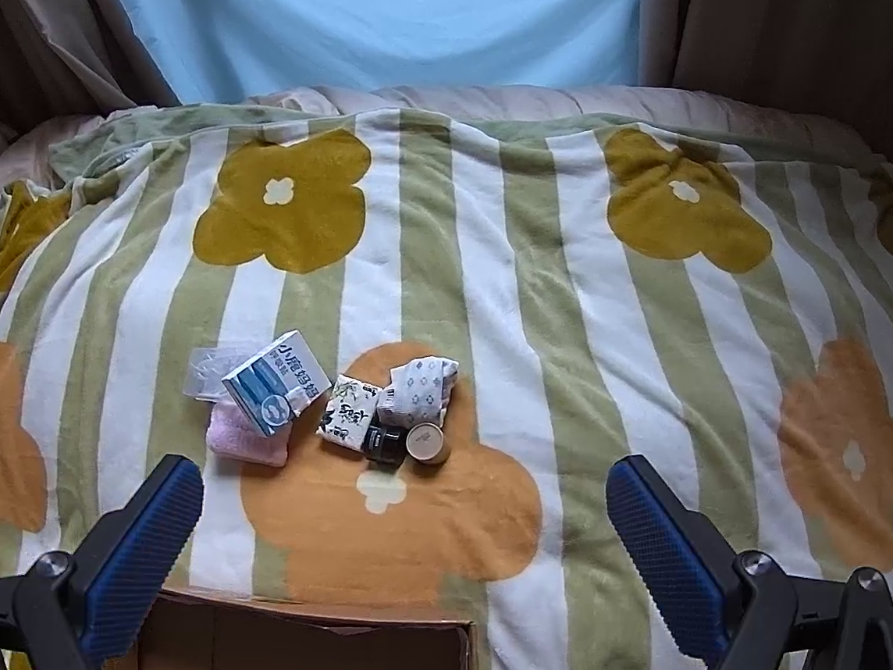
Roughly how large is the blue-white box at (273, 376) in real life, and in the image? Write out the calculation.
Real span ≈ 7.0 cm
Edge pixels: (257, 353), (300, 415)
Span in the image = √((300 − 257)² + (415 − 353)²) = 75 px
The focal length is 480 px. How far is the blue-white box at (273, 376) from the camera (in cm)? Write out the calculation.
Depth = focal length × real span ÷ span in the image = 480 × 7.0 ÷ 75 = 44.8 cm
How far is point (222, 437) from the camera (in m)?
0.42
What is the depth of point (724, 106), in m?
0.65
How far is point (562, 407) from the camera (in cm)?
42.3
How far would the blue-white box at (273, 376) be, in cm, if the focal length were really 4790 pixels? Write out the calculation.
Depth = focal length × real span ÷ span in the image = 4790 × 7.0 ÷ 75 = 447.1 cm
